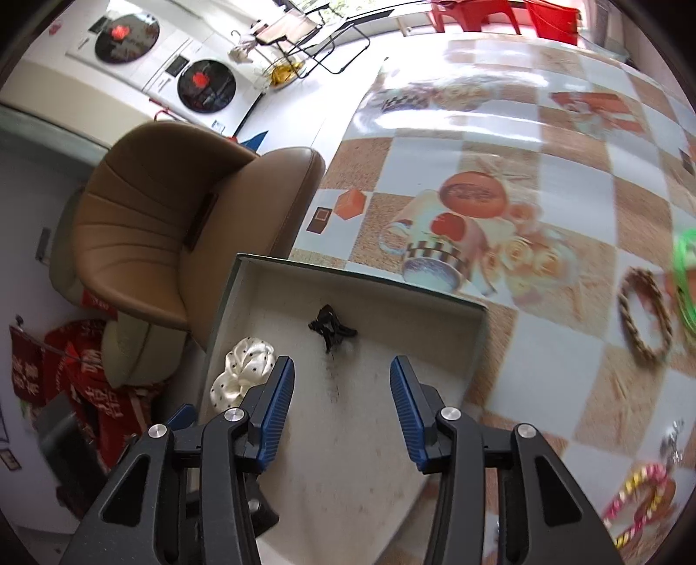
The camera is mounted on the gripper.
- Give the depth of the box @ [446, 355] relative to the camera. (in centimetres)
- 15.4cm
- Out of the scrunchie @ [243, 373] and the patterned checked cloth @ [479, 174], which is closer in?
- The patterned checked cloth
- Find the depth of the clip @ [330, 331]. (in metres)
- 0.189m
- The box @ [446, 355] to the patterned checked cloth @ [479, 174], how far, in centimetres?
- 13.5cm
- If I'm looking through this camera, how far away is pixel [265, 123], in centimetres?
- 154.8cm
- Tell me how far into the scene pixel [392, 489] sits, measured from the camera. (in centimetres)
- 14.7cm
